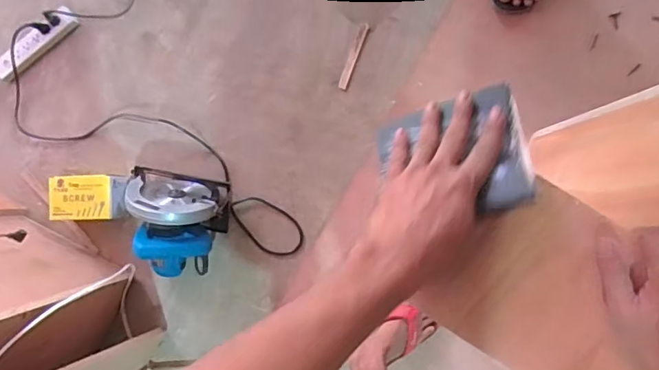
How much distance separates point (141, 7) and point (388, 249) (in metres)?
1.091

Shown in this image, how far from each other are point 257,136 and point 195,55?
0.249 m

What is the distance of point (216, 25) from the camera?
1.185 meters

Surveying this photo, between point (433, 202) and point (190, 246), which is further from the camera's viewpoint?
point (190, 246)

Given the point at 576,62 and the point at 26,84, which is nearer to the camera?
the point at 576,62

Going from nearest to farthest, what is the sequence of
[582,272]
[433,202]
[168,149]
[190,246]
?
[433,202] → [582,272] → [190,246] → [168,149]

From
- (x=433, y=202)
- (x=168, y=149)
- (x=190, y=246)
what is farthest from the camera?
(x=168, y=149)

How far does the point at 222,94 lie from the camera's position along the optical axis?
3.930 ft

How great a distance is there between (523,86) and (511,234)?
791mm

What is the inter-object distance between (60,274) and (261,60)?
0.640 meters

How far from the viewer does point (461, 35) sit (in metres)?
1.116

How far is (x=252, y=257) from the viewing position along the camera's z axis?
117.1cm

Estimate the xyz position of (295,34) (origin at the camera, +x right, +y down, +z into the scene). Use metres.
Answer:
(-0.081, -0.358, 1.161)

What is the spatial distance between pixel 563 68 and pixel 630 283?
2.698 ft

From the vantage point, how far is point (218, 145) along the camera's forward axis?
1194mm

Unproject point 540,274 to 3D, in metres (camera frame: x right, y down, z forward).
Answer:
(0.193, 0.081, 0.447)

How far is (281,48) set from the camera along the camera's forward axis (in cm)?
117.3

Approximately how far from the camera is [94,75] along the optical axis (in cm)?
122.4

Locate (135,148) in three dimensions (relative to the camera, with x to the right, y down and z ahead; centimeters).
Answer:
(-47.8, -8.9, 120.5)

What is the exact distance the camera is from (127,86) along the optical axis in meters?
1.210

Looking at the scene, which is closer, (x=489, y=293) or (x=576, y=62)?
(x=489, y=293)

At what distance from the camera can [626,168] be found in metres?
0.601

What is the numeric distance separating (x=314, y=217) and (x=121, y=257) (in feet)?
1.625
